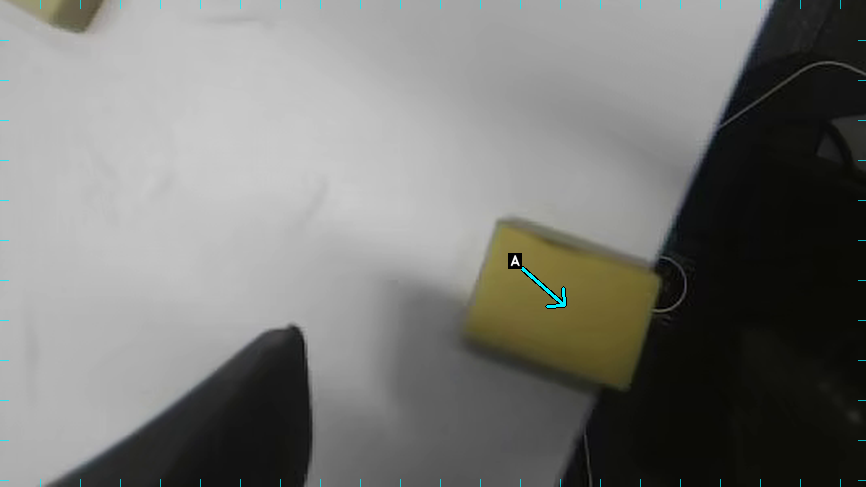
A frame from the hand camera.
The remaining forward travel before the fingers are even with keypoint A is 0.02 m.
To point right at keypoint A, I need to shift 0.01 m to the right and 0.00 m up.
